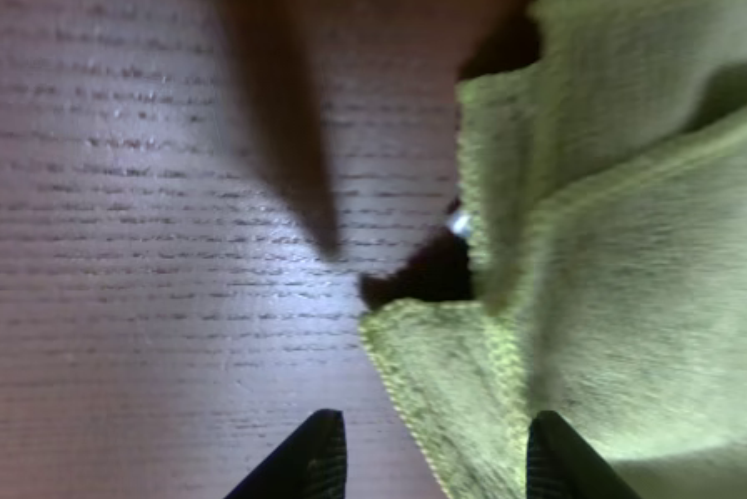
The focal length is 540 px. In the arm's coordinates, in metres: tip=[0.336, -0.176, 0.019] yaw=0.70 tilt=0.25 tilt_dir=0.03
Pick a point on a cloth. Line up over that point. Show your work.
Cloth: at (711, 162)
Spot straight below the gripper: (403, 332)
Error right in the picture ≈ 0.056 m
Error up in the picture ≈ 0.039 m
Picture right, in the arm's axes = (cos(yaw), sin(yaw)) = (cos(0.70), sin(0.70)) = (0.765, 0.644)
Picture up, in the arm's axes = (-sin(yaw), cos(yaw)) = (-0.644, 0.765)
Move = error right × picture right + error up × picture up = 0.056 × (0.765, 0.644) + 0.039 × (-0.644, 0.765) = (0.018, 0.066) m
Target = tip + move = (0.336, -0.176) + (0.018, 0.066) = (0.354, -0.110) m
Distance to move = √(0.018² + 0.066²) = 0.068 m
Already lined up (within 0.02 m)? 0.068 ≥ 0.02, so no
